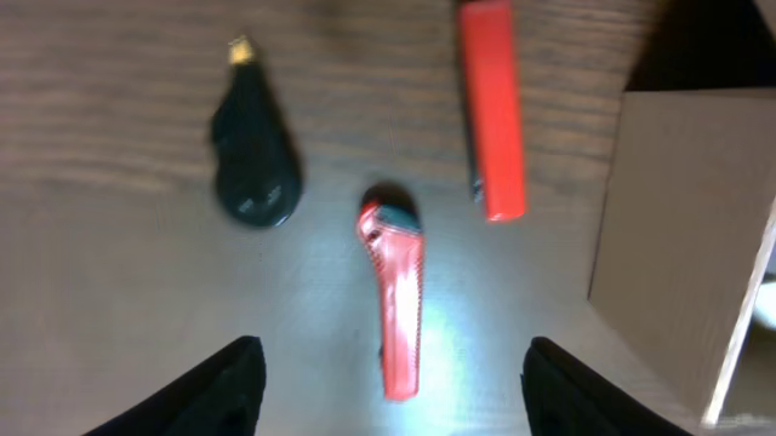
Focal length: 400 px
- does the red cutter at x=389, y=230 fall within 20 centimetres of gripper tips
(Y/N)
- Y
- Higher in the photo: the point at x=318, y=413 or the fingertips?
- the fingertips
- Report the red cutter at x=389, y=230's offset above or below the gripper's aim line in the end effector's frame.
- 3.1 centimetres down
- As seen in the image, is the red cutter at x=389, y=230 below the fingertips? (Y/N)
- N
